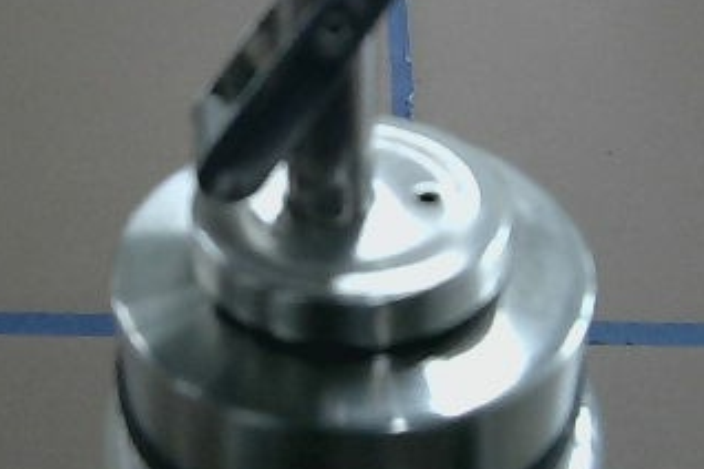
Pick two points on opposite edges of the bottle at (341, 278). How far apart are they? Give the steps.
Physical size ≈ 5.0 cm
Endpoints: (114, 278), (592, 278)
Size in pixels = 592 - 114 = 478 px
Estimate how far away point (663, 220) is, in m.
0.374
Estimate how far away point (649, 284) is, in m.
0.348
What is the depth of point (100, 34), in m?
0.486
